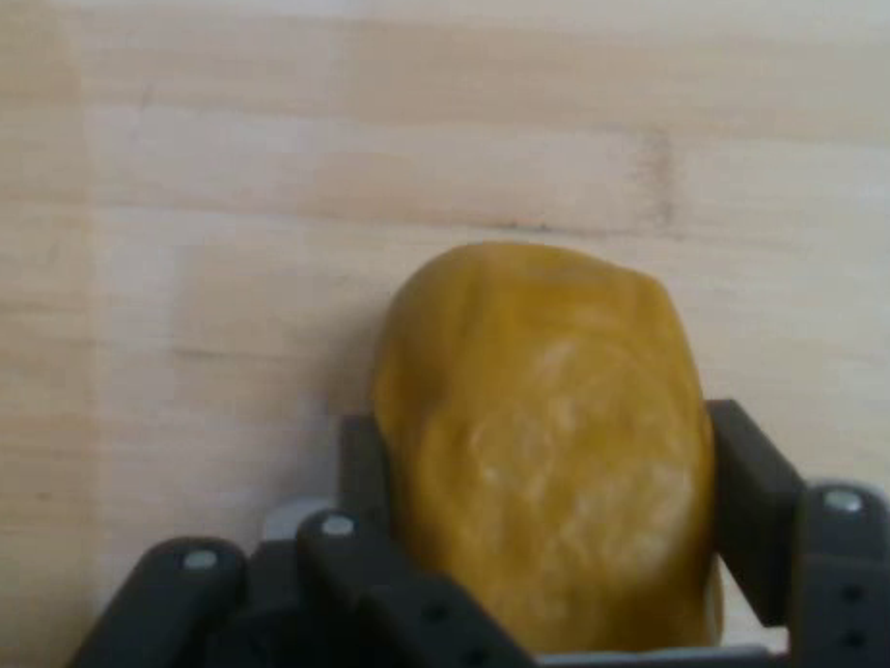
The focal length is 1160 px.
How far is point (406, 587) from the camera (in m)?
0.12
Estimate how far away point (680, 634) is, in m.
0.16
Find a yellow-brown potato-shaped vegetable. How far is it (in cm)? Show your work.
Pixel: (541, 410)
Edge pixels: (390, 457), (712, 438)
Size in the image = √((712 - 390)² + (457 - 438)²) = 323 px
Physical size ≈ 4.8 cm
Distance from the camera = focal length · physical size / size in the image = 1160 · 4.8 / 323 = 17.2 cm
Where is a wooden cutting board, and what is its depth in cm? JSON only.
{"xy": [215, 139], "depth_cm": 26.1}
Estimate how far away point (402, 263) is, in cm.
25.1
